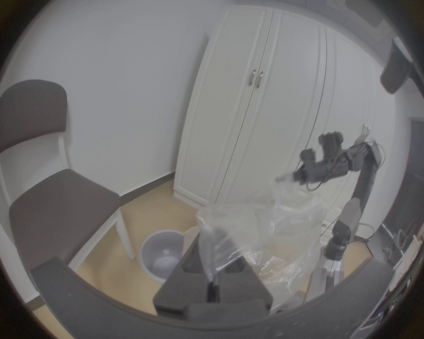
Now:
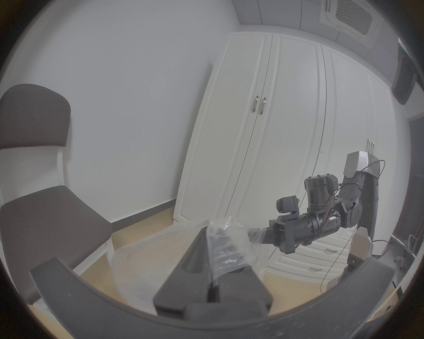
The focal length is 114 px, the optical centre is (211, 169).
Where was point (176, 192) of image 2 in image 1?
[175, 165]
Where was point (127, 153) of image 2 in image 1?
[126, 130]
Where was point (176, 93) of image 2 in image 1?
[171, 67]
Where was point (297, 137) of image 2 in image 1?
[292, 112]
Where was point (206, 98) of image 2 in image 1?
[202, 71]
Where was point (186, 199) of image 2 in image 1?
[185, 171]
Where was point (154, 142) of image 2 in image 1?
[151, 117]
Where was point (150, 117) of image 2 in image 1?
[146, 92]
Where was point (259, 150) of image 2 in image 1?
[254, 123]
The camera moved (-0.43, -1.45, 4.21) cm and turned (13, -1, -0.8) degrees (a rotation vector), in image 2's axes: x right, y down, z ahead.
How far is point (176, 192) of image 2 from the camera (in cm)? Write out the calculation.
Same point in image 1: (175, 165)
Lens distortion: small
Corrected for the turn = (175, 165) rotated by (-13, 1, 0.8) degrees = (176, 191)
Shift in y = 191 - 192 = -1 px, too small to triangulate
Depth by eye ≈ 117.9 cm
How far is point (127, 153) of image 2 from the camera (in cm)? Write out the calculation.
Same point in image 1: (126, 130)
Lens distortion: too large to triangulate
Depth by eye ≈ 58.6 cm
